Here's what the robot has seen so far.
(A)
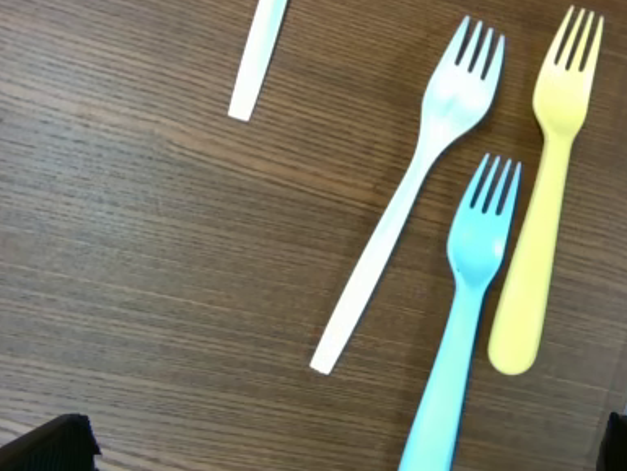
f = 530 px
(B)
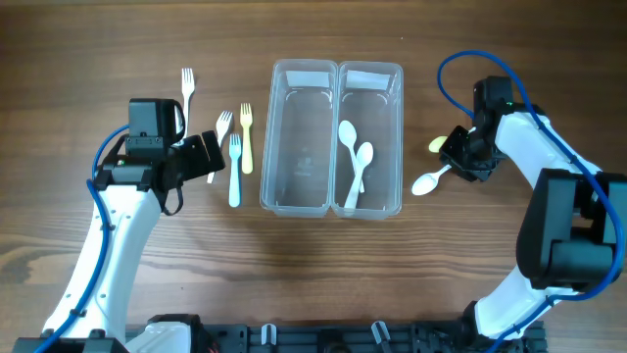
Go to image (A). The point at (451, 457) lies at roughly 21.8 cm from the camera.
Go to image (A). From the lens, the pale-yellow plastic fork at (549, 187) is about 22.4 cm away.
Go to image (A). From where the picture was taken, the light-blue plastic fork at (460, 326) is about 22.1 cm away.
